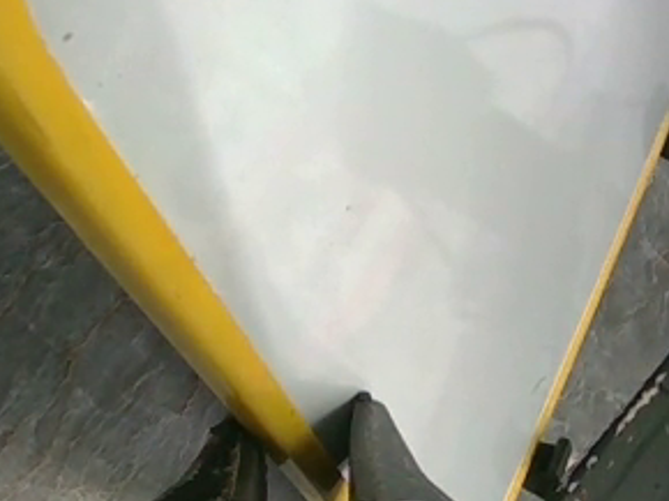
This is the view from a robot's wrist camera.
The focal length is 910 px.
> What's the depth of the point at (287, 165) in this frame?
10.8 cm
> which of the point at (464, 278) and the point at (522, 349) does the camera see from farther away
the point at (522, 349)
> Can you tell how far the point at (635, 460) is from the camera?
37.6 cm
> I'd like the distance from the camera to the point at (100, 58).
7.7 cm
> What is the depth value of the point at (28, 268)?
22.4 cm
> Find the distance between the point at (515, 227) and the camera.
20.1 cm
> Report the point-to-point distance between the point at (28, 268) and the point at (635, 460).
26.7 cm
